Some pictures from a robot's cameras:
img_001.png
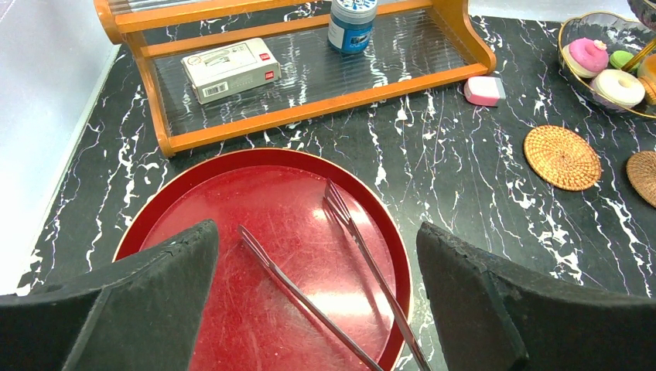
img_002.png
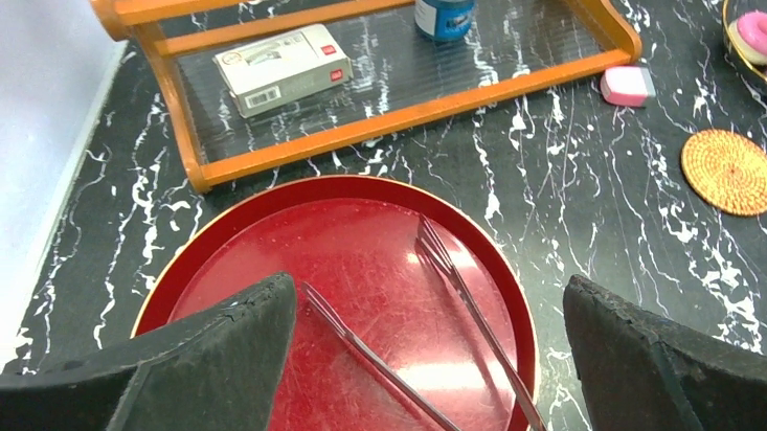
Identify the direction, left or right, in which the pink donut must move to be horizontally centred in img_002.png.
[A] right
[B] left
B

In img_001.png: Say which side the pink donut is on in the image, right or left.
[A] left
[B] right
B

